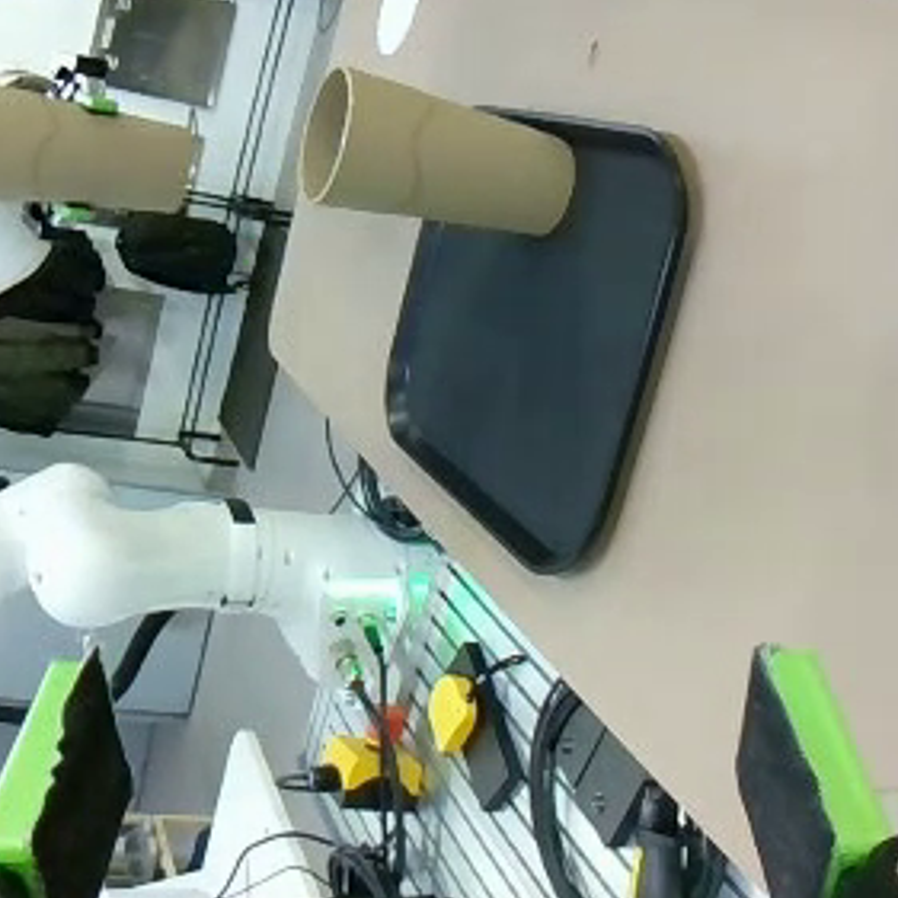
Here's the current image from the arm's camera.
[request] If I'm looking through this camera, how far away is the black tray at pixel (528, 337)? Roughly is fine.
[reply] Approx. 74 cm.
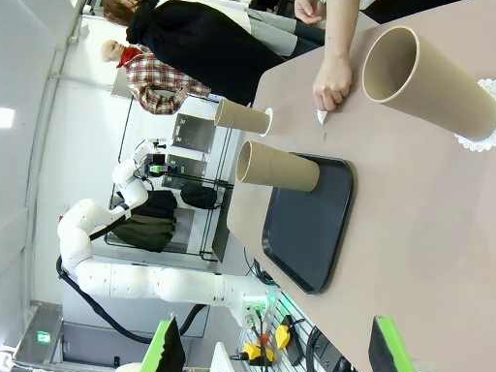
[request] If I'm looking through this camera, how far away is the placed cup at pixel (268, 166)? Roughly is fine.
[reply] Approx. 66 cm.
